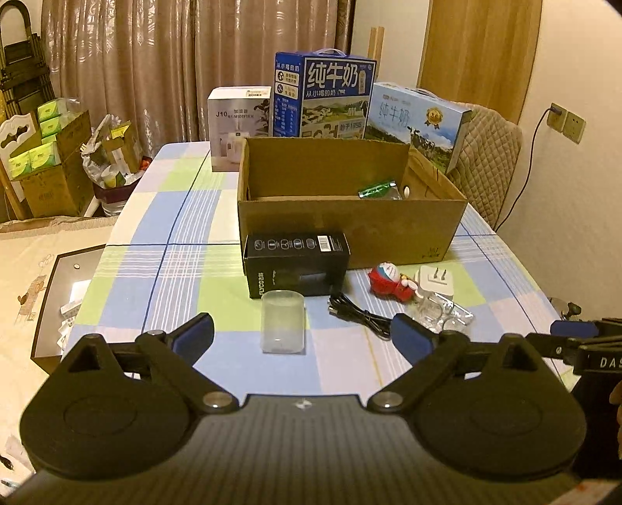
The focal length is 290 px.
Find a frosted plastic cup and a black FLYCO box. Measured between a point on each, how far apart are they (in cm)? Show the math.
Frosted plastic cup: at (282, 307), depth: about 37.1 cm
Black FLYCO box: at (307, 263), depth: about 35.5 cm
Difference across the image: about 6.7 cm
Depth difference = 37.1 - 35.5 = 1.6 cm
Total distance = sqrt(difference across the image^2 + depth difference^2) = sqrt(6.7^2 + 1.6^2) = 6.9 cm
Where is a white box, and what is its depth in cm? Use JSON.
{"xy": [238, 111], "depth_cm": 55.3}
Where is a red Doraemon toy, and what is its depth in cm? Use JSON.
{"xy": [385, 279], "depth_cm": 38.0}
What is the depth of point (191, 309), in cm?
36.2
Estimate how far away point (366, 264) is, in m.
0.44
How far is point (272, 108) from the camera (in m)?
0.58
